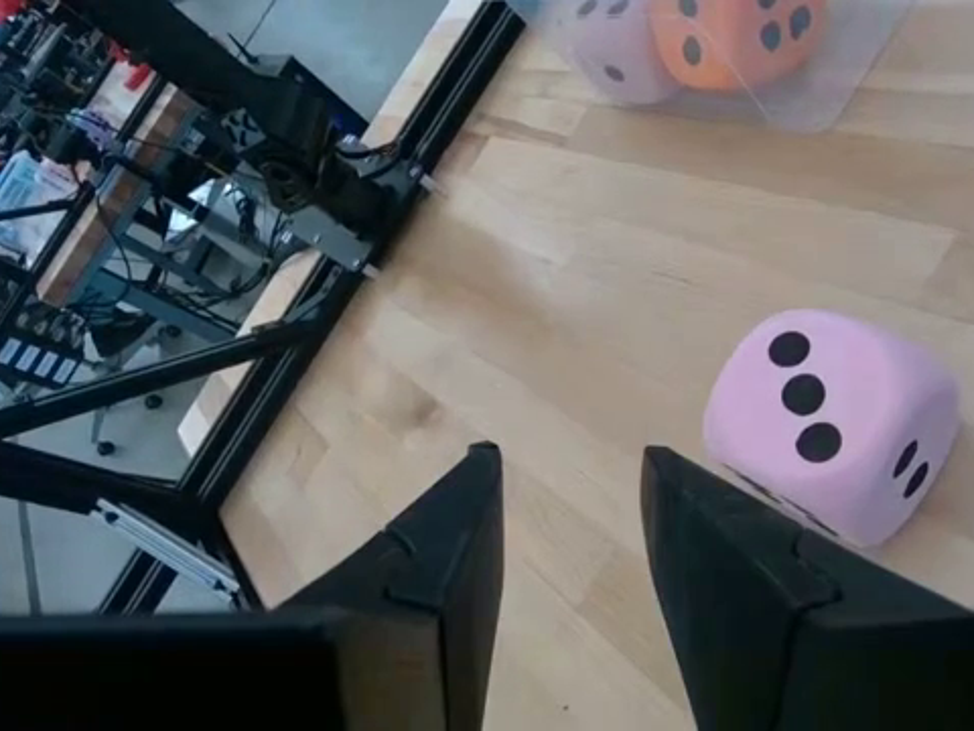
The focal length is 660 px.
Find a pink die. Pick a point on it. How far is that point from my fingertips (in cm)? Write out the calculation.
Where the fingertips would meet: pixel (583, 473), depth ≈ 10.9 cm
Pink die: pixel (830, 427), depth ≈ 25.7 cm
Ahead = object depth - fingertip depth = 25.7 - 10.9 = 14.8 cm
Right of the fingertips ≈ 11.1 cm
Down from the fingertips ≈ 0.7 cm
Total distance = sqrt(ahead^2 + right^2 + down^2) = sqrt(14.8^2 + 11.1^2 + 0.7^2) = 18.5 cm
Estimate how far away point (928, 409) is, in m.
0.26
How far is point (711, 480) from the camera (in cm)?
9.1
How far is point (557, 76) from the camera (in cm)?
60.8
